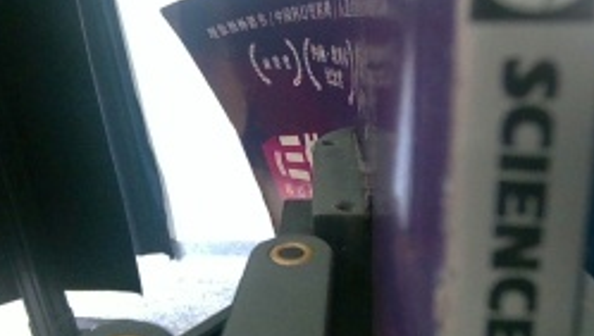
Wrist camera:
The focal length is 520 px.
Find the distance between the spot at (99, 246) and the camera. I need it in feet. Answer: 5.0
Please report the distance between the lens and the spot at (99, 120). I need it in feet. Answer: 4.5
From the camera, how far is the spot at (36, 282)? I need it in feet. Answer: 5.1
